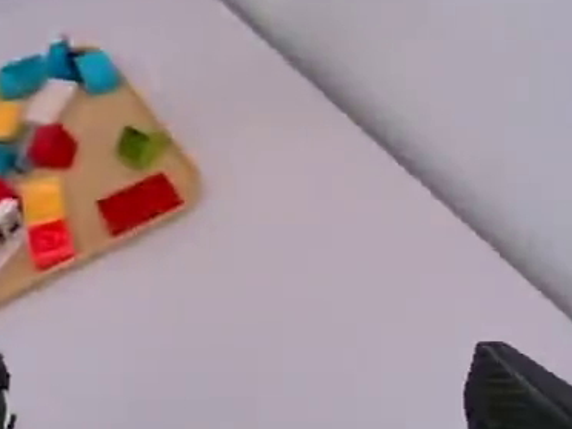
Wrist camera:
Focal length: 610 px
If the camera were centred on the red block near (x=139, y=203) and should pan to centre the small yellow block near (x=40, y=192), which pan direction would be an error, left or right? right
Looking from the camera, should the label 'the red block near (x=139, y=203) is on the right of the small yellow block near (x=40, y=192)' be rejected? no
